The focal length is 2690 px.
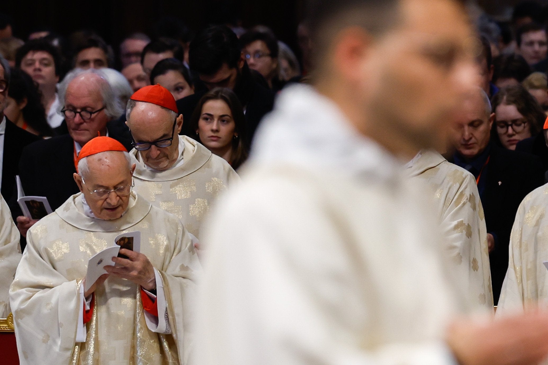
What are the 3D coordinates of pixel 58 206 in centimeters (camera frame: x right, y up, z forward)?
(-135, -15, 1684)

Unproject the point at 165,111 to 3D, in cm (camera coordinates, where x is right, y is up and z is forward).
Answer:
(-63, 41, 1571)

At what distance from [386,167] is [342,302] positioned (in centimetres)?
30

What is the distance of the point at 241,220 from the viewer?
390cm

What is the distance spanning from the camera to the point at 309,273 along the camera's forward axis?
12.5ft

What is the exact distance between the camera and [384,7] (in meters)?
3.97

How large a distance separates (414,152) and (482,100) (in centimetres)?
1180

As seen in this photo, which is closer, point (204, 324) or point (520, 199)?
point (204, 324)

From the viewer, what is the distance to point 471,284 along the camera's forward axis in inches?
566

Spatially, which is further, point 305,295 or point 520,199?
point 520,199

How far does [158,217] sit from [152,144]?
1393 millimetres

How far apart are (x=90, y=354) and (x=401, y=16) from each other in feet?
33.2

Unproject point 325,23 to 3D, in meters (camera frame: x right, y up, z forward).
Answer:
(0.08, 0.24, 4.11)

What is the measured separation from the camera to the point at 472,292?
14.3 meters

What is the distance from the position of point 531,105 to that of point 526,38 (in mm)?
5807

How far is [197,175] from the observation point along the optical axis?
1599cm

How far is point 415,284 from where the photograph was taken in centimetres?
409

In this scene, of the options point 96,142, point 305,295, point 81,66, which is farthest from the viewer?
point 81,66

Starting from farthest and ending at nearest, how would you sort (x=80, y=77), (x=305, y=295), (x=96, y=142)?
1. (x=80, y=77)
2. (x=96, y=142)
3. (x=305, y=295)

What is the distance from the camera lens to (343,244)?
397 cm

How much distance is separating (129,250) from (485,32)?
1083cm

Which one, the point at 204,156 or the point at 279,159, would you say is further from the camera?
the point at 204,156

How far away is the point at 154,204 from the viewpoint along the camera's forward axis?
50.0 feet
